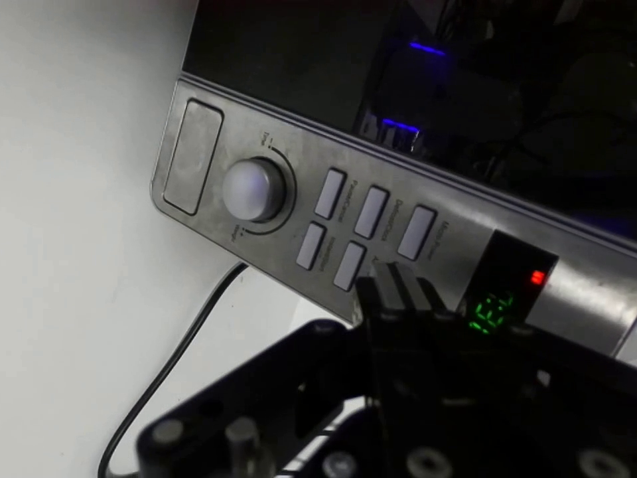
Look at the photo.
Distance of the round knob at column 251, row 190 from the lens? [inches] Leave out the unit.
8.5
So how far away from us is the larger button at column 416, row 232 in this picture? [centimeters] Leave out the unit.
19.0
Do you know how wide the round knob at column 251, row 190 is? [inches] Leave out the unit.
1.2
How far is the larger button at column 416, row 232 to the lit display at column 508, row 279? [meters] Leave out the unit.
0.040
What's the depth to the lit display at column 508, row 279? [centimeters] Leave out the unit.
17.5
